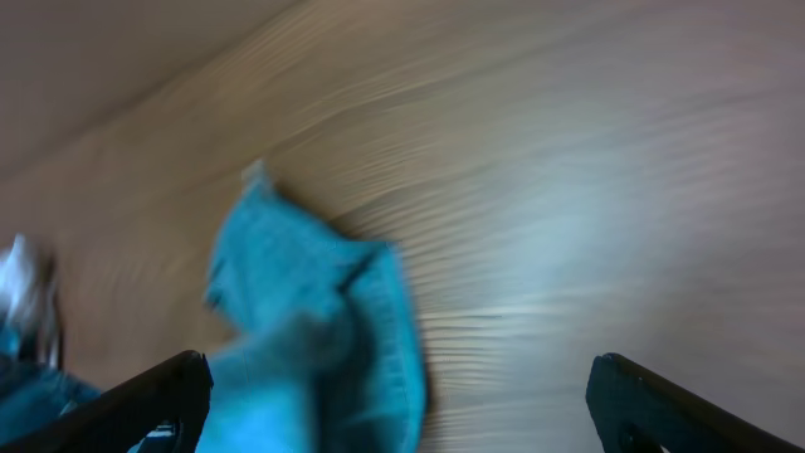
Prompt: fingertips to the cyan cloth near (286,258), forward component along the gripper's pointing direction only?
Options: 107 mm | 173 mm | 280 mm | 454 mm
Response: 280 mm

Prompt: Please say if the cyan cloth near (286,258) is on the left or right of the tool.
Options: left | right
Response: left

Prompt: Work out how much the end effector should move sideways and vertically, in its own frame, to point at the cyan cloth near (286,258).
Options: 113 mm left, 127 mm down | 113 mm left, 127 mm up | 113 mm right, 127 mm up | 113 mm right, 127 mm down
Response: 113 mm left, 127 mm down

